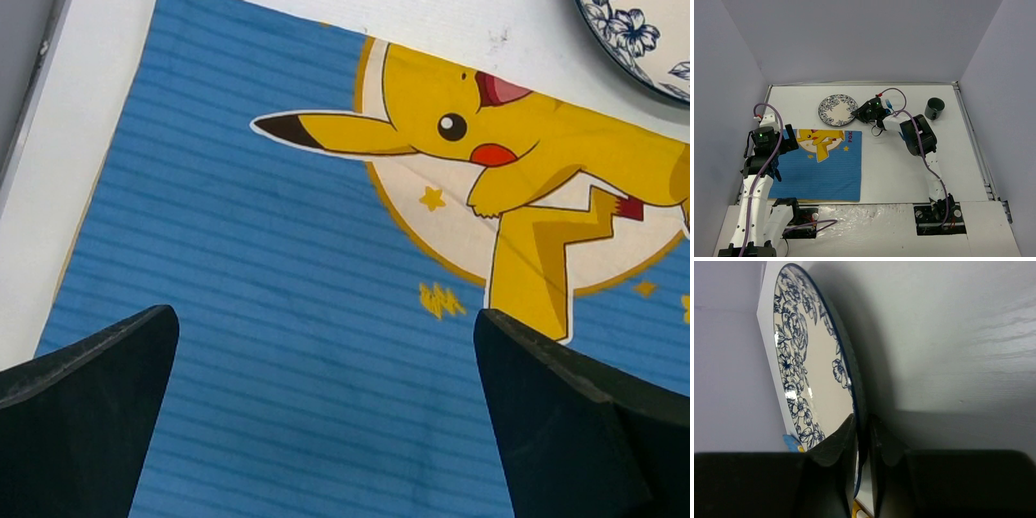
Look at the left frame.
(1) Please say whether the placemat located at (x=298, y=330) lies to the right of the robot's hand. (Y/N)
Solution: N
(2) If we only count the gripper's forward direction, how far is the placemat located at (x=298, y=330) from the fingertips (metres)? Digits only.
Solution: 0.085
